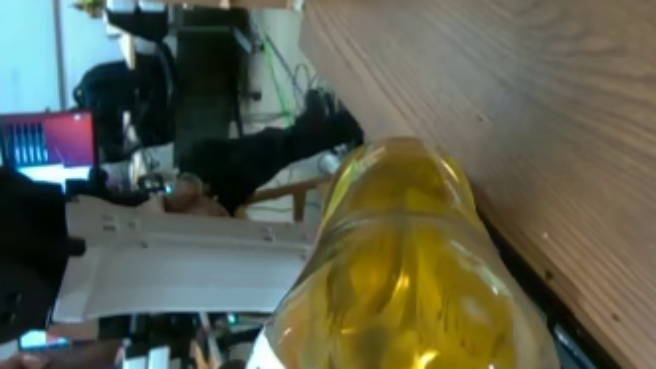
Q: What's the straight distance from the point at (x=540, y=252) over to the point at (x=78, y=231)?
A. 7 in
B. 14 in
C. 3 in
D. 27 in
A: B
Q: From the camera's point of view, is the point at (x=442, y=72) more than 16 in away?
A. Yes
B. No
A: A
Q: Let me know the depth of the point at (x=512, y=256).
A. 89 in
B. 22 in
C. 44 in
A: B
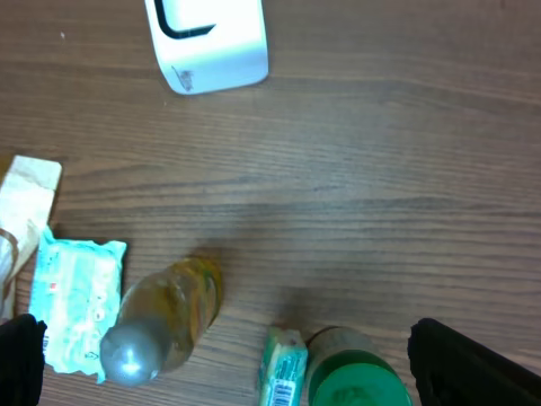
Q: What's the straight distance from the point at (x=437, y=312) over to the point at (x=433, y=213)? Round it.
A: 3 in
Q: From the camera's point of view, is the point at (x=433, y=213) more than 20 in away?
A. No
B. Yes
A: A
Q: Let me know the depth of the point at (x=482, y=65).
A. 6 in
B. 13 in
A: B
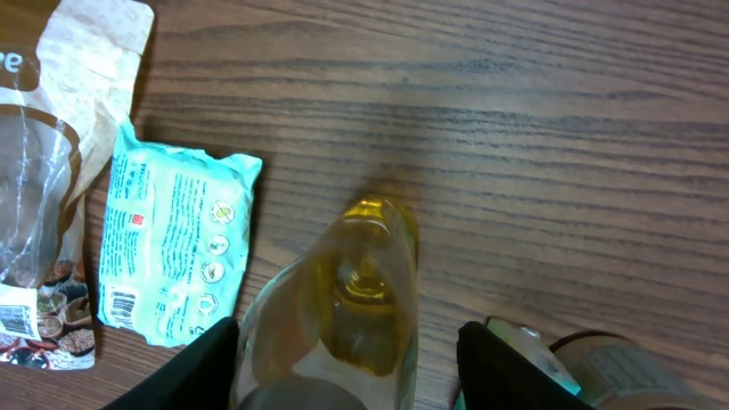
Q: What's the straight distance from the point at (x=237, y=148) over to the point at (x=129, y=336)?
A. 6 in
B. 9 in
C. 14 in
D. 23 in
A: A
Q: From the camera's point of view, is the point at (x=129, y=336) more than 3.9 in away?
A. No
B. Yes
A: B
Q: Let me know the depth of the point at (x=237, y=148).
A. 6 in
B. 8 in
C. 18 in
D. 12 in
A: B
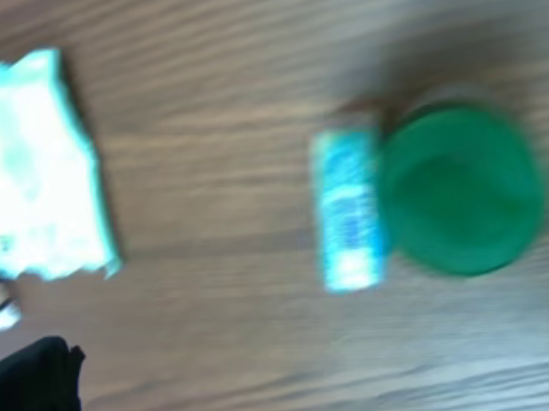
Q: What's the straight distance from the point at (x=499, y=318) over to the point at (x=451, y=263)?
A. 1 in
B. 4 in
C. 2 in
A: B
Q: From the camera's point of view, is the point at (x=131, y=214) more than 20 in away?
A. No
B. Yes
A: A
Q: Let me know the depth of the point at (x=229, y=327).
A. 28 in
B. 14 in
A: B
